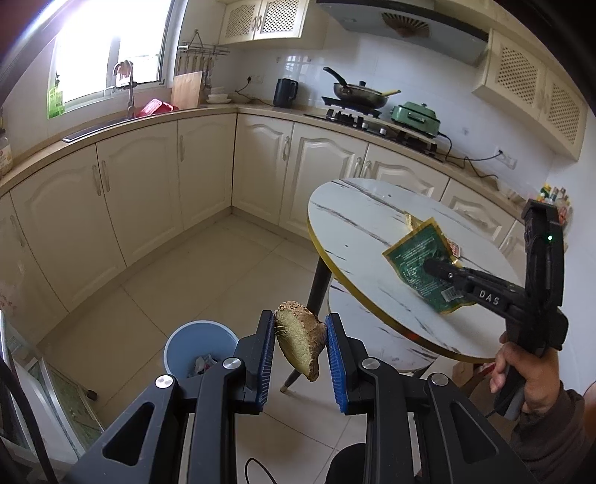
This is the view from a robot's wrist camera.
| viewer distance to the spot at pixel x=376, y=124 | 1.15 m |
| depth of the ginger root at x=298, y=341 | 0.12 m |
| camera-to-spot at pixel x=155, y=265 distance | 1.25 m |
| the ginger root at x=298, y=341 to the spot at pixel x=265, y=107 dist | 1.71 m |
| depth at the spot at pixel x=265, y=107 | 1.38 m |
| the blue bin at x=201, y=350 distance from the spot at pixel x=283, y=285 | 0.62 m |
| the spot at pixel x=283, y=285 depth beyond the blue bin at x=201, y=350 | 0.50 m |
